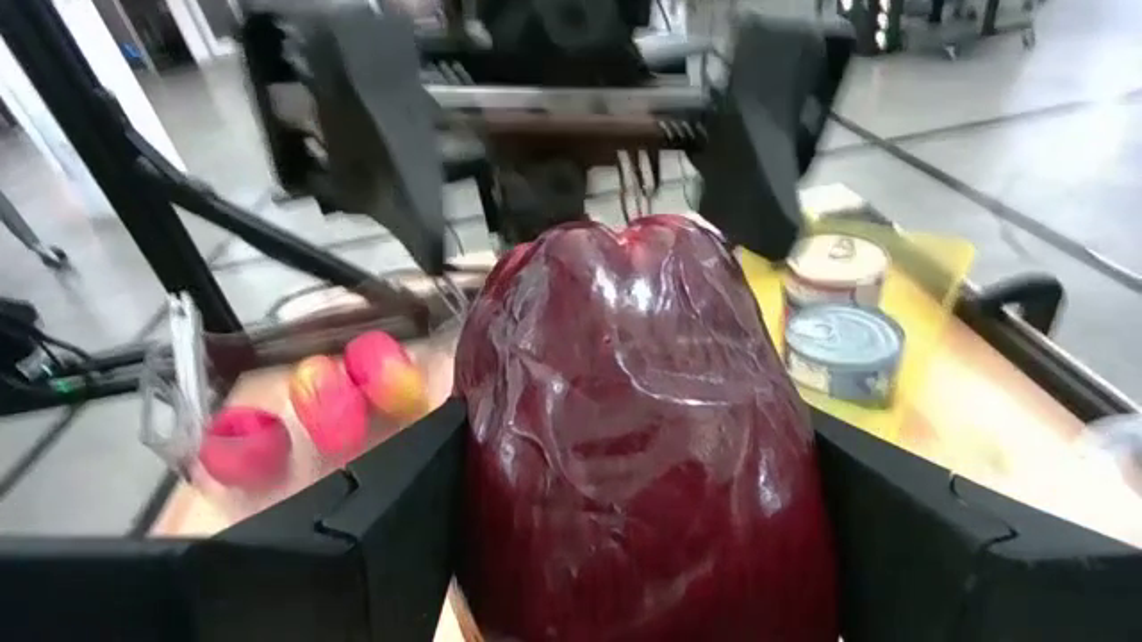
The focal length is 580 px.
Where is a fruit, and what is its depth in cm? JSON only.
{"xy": [243, 453], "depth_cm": 43.5}
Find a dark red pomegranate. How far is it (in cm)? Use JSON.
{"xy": [648, 535], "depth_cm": 7.4}
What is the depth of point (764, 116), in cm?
15.6
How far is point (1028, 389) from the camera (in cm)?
45.3
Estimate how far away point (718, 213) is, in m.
0.173
